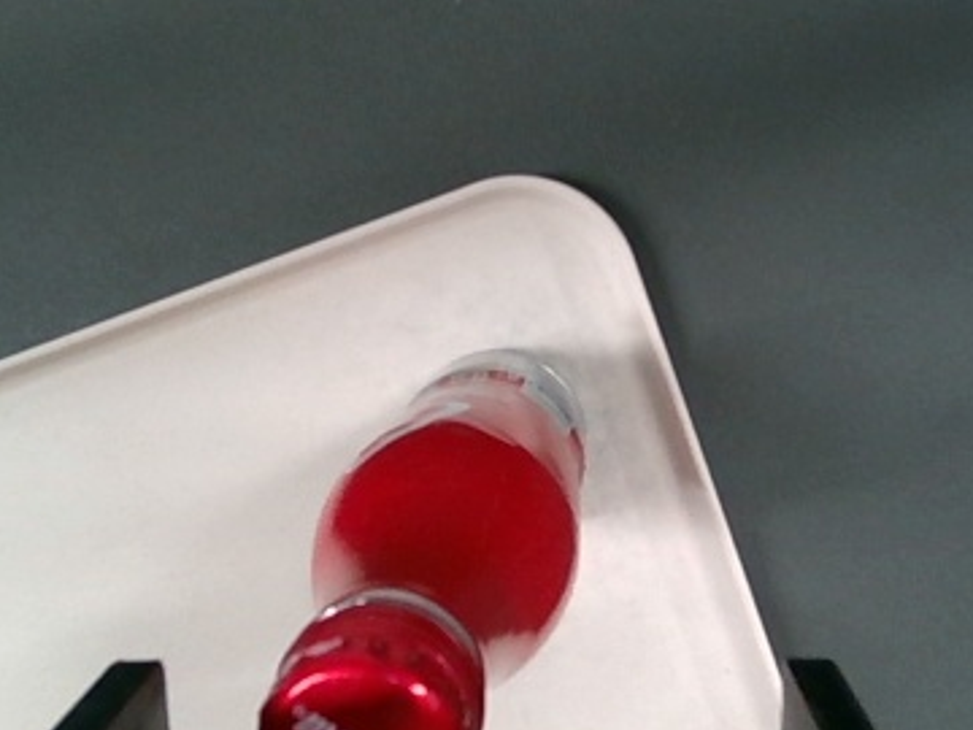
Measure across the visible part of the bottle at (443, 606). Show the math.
Actual span ~ 4.5 cm
Edges: (314, 542), (534, 652)
Span in the image = sqrt((534 - 314)**2 + (652 - 542)**2) = 246 px
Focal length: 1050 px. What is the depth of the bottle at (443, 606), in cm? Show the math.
Depth = focal length * actual span / span in the image = 1050 * 4.5 / 246 = 19.2 cm
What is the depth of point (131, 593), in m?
0.313
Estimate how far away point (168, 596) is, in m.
0.313
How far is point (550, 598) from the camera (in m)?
0.195
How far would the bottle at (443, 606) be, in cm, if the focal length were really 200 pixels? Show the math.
Depth = focal length * actual span / span in the image = 200 * 4.5 / 246 = 3.7 cm
